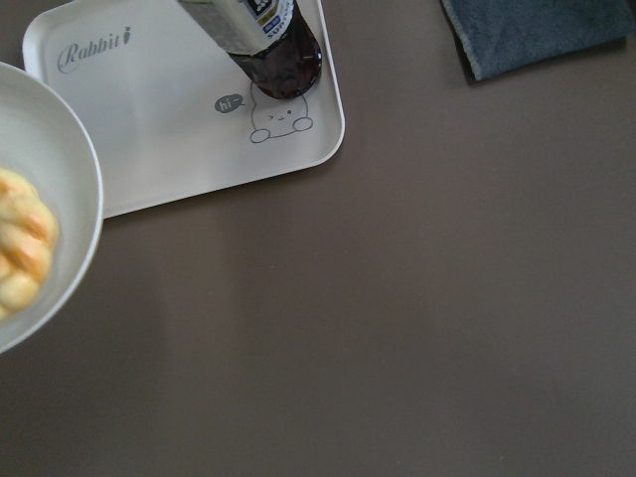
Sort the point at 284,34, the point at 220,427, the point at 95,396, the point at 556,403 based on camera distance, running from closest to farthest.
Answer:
1. the point at 284,34
2. the point at 556,403
3. the point at 220,427
4. the point at 95,396

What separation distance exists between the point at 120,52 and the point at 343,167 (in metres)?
0.252

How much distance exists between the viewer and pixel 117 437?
1.444 feet

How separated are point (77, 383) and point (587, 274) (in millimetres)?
473

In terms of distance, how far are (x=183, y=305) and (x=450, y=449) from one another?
265 millimetres

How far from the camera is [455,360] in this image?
1.243 feet

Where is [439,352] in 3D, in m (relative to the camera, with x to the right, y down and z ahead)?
(0.100, 0.096, 0.382)

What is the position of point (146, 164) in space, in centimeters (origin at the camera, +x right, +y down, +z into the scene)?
(-16.6, -7.0, 44.1)

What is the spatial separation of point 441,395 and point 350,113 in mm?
251

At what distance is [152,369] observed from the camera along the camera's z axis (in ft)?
1.428

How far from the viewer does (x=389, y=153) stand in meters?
0.395

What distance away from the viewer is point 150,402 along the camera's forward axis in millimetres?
434

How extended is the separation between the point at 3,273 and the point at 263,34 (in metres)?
0.220

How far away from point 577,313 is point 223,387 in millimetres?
307

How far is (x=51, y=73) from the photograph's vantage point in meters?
0.467

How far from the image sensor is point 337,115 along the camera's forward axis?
1.316ft

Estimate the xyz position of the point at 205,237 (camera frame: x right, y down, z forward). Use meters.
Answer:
(-0.106, 0.000, 0.428)

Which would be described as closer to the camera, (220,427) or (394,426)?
(394,426)

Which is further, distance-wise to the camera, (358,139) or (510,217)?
(358,139)

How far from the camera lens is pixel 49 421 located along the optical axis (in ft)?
1.498

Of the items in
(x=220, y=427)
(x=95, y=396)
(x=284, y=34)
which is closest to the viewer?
(x=284, y=34)

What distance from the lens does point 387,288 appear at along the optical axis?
39.2 centimetres

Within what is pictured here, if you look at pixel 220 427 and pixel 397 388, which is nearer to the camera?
pixel 397 388
